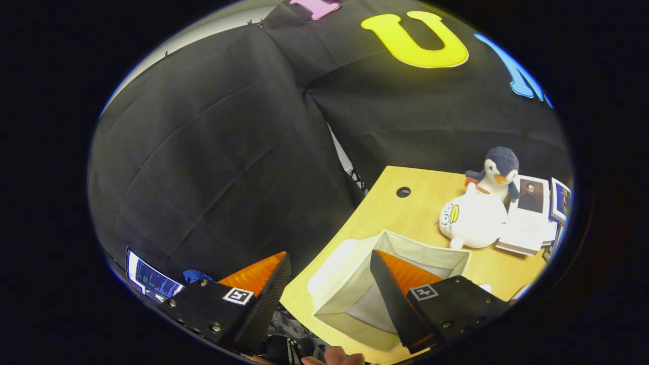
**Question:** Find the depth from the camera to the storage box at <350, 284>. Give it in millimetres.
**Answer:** 278 mm

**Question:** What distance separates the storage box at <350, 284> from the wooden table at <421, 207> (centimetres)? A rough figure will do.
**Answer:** 39 cm

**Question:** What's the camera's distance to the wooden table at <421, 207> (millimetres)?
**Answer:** 515 mm

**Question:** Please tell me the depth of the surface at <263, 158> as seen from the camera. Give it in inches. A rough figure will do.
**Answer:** 29 in

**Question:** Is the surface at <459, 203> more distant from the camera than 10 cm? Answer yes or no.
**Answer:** yes

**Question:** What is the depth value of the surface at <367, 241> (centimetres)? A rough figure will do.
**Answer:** 50 cm

